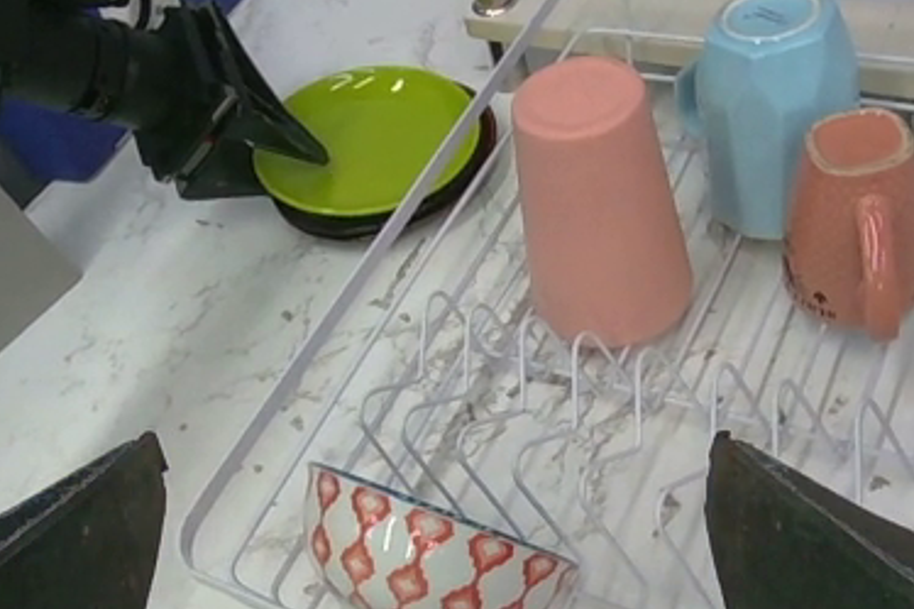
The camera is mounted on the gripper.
Q1. Which way should the wrist camera pan, right or left, to bring the terracotta mug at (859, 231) to the middle of the image?
(A) left (B) right
A1. B

Q2. Going by the picture, should the terracotta mug be shifted left or right to make it more off-centre?
(A) right (B) left
A2. A

Q3. If the image were flipped top to bottom before planning, on which side, right or left, would the light blue cup appear?
(A) left (B) right
A3. B

Q4. Which edge of the image, left or right, is the gripper closer to than the light blue cup is?
(A) right (B) left
A4. B

Q5. If the screen darkens row by row starting at the top, which of the terracotta mug or the light blue cup goes dark first?
(A) the light blue cup (B) the terracotta mug
A5. A

